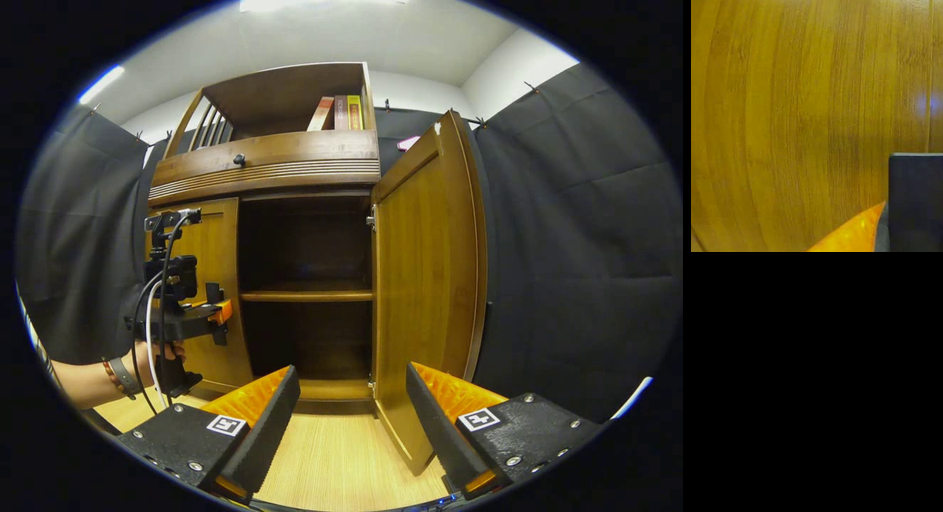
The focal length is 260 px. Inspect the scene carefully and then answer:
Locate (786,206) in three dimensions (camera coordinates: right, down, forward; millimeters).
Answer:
(-26, 64, 172)

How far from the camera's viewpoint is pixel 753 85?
0.164 m

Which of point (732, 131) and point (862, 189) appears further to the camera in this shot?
point (732, 131)

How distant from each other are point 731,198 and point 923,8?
20.5 cm

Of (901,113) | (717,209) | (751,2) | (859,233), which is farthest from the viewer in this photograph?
(717,209)

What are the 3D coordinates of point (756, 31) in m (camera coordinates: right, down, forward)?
(-0.046, -0.069, 0.159)

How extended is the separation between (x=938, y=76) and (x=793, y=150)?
0.103m

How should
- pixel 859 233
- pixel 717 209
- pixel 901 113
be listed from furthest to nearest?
pixel 717 209
pixel 901 113
pixel 859 233

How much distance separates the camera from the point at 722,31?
6.59 inches

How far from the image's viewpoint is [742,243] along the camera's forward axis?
0.642ft

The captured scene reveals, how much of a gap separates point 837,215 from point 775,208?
1.84 inches

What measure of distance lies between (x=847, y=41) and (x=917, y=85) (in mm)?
51

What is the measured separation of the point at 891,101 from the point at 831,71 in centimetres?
4.1

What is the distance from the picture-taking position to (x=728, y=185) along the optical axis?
0.606ft

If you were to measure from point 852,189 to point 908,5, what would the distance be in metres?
0.134

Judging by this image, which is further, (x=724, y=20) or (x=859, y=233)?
(x=724, y=20)

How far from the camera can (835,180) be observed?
15.6cm

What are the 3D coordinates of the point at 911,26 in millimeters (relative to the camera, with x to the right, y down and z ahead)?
(53, -66, 127)

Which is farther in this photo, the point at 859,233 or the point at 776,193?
the point at 776,193

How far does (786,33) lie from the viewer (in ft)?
0.499

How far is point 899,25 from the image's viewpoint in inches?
5.09

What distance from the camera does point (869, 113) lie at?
14.3 centimetres

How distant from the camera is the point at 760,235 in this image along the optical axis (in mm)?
186
